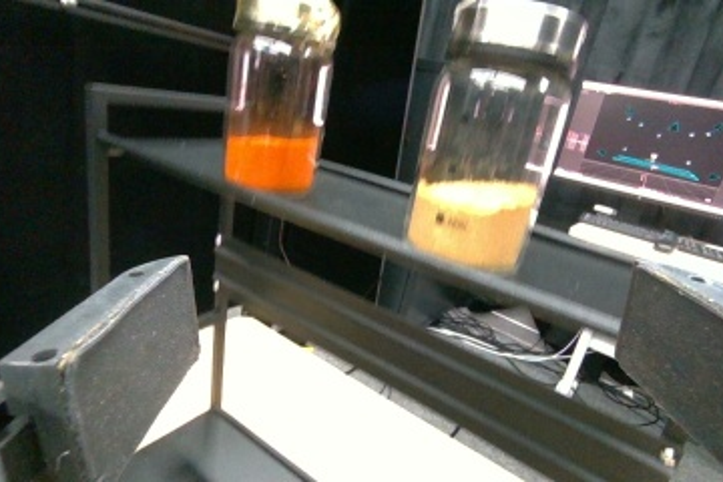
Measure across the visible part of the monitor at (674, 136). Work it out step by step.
True size ≈ 39.6 cm
Opposite edges: (660, 202), (683, 97)
Apparent size = √((683 − 660)² + (202 − 97)²) = 107 px
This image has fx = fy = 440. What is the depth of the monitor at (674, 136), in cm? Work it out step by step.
Depth = focal length × true size / apparent size = 440 × 39.6 / 107 = 162.8 cm
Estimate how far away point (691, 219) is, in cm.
174.3
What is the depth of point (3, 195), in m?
0.89
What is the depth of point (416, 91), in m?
1.72
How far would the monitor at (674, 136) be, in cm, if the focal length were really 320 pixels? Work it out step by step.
Depth = focal length × true size / apparent size = 320 × 39.6 / 107 = 118.4 cm
